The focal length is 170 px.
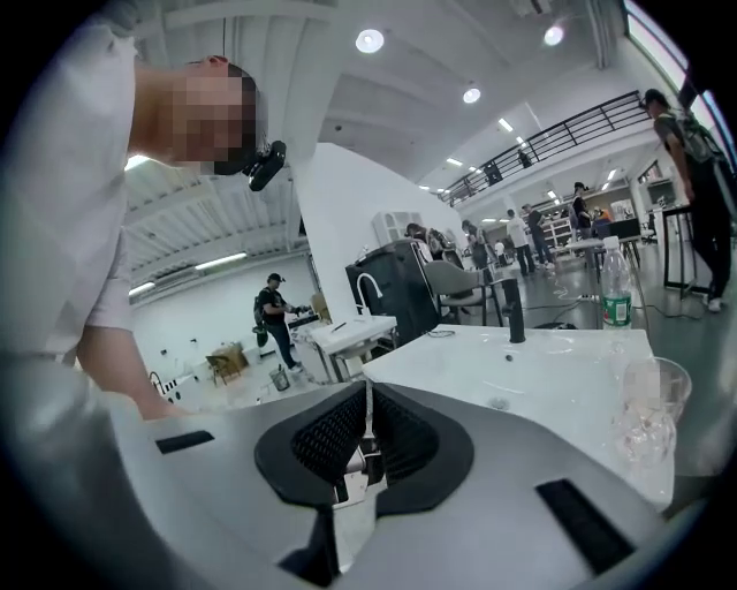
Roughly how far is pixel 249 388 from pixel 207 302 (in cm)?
260.5

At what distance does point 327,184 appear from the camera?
237.6 centimetres

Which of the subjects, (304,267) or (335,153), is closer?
(335,153)

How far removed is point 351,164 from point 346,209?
991 mm

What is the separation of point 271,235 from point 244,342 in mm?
2679

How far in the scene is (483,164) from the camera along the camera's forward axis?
405.4 centimetres

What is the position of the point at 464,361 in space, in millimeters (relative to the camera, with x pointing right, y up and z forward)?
(261, -183, 432)

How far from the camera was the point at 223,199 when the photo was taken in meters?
1.877

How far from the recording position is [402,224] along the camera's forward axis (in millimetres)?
2794

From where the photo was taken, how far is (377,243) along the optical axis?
106.61 inches

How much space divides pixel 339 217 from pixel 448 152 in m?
4.829

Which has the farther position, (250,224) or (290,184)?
(250,224)

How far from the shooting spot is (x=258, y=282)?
392.5cm

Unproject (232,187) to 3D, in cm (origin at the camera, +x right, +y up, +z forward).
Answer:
(-163.0, 127.2, 154.0)

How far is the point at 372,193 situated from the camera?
2.750m

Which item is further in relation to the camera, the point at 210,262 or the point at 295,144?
the point at 210,262

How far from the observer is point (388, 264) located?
1.441 meters
